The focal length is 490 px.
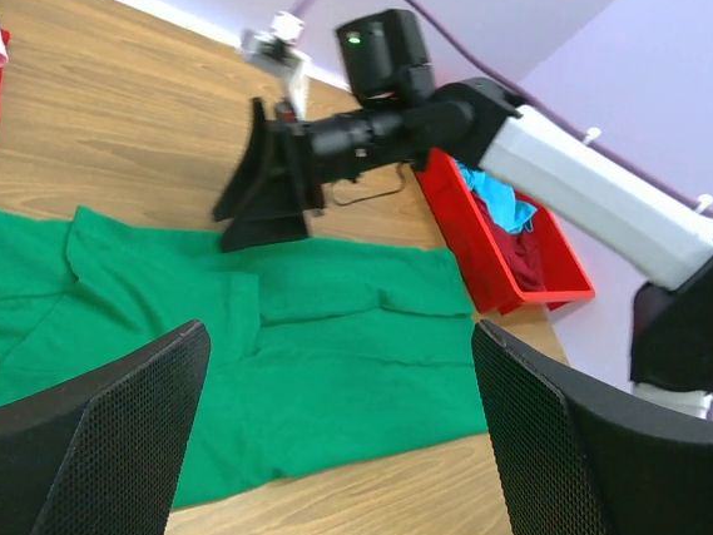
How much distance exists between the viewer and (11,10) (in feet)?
1.545

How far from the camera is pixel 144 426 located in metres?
0.106

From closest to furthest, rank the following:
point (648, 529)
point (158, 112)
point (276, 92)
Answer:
point (648, 529) → point (158, 112) → point (276, 92)

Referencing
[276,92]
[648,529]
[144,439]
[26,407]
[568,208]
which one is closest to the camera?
[648,529]

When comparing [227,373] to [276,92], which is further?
[276,92]

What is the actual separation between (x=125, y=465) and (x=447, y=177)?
2.361 ft

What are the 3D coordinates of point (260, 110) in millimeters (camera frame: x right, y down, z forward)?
(-87, -142, 444)

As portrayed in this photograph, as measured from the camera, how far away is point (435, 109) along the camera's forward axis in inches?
15.14

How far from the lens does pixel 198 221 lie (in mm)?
485

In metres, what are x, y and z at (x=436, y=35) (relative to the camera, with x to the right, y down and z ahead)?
(0.135, -0.390, 0.821)

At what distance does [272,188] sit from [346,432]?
0.240m

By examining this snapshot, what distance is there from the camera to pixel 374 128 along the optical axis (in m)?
0.422

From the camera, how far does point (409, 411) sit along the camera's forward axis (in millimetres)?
537

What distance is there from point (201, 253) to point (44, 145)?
159 millimetres

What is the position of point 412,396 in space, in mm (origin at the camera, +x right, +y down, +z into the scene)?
(63, 145, 551)

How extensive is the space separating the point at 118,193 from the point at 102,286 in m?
0.105

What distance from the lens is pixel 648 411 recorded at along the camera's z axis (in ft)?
0.259

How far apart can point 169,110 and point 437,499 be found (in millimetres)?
504

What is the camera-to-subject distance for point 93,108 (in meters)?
0.473

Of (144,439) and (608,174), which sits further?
(608,174)

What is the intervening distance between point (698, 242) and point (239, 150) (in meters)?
0.463

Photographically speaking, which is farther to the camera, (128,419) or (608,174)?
(608,174)

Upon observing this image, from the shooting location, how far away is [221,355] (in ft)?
1.384
